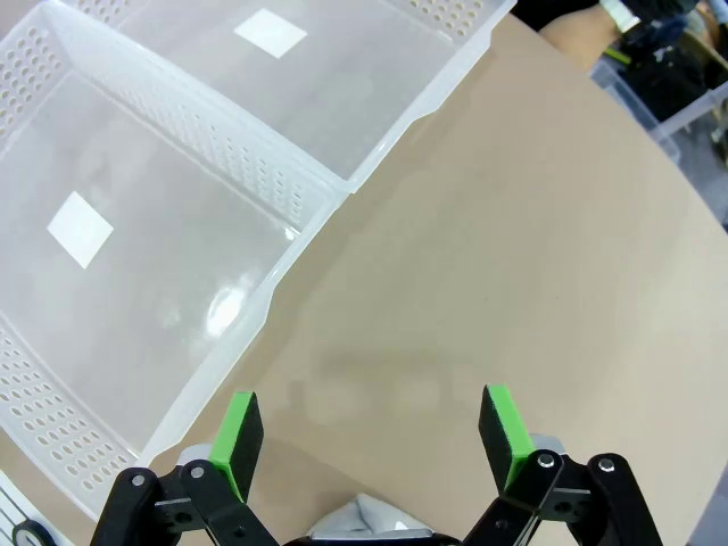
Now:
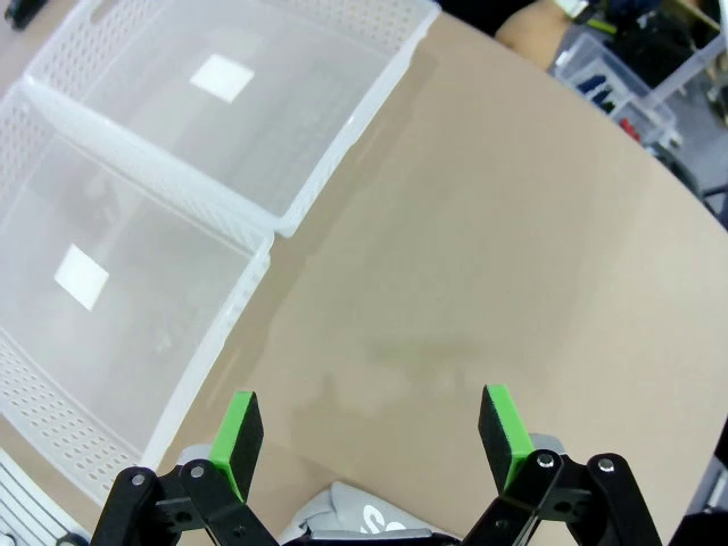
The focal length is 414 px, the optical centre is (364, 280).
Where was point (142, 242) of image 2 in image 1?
[159, 198]
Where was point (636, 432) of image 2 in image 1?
[656, 454]
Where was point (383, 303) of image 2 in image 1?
[430, 296]
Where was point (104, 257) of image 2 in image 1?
[109, 210]
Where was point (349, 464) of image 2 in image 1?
[376, 474]
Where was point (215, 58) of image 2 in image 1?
[265, 12]
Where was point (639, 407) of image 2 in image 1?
[662, 429]
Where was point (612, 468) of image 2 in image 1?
on the gripper
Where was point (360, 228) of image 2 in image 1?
[411, 211]
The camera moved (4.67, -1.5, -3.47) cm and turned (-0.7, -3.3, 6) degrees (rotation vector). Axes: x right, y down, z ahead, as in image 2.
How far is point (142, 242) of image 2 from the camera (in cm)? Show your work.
Match in image 1: (159, 198)
Lens distortion: too large to triangulate
Depth: about 29.6 cm
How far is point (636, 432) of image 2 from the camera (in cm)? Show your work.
Match in image 1: (656, 454)
Lens distortion: too large to triangulate
Depth: about 30.8 cm
